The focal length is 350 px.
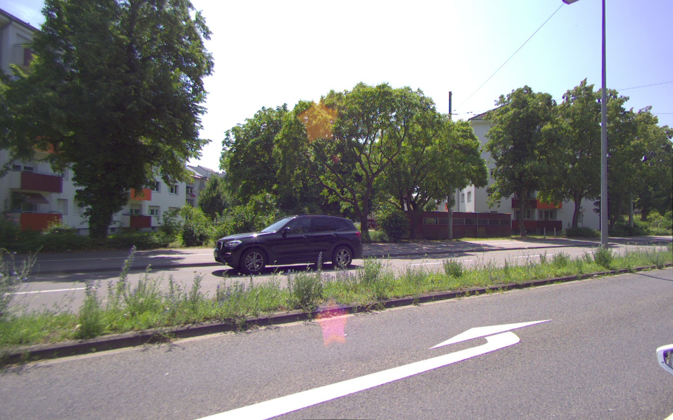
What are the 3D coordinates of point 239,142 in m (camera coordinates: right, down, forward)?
(-9.22, -6.23, 31.90)

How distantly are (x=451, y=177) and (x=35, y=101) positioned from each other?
2133 cm

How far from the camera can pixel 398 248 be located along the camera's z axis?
16784mm

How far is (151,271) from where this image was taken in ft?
31.5

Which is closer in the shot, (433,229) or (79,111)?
(79,111)

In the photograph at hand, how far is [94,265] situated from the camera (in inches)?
399

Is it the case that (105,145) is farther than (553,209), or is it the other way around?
(553,209)

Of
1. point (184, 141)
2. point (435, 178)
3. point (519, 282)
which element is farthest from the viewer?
point (435, 178)

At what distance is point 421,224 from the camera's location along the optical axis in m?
27.5

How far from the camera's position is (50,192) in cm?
2594

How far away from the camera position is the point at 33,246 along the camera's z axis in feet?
43.6

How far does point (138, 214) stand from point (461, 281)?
35.2m

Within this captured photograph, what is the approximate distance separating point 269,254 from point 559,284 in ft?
23.8

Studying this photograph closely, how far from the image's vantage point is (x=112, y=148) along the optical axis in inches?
570

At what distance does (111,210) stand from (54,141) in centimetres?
365

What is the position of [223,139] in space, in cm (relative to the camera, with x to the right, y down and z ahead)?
(-1073, -656, 3197)

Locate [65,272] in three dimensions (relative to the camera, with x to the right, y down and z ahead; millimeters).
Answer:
(-7308, 1549, 9199)

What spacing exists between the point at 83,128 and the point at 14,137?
2357mm

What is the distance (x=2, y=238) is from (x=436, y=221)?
2568 cm

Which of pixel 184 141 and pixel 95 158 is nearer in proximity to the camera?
pixel 95 158

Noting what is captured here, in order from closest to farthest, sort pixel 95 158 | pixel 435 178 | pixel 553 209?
pixel 95 158 → pixel 435 178 → pixel 553 209

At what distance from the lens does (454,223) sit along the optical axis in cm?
2928

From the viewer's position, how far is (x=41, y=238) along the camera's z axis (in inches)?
536
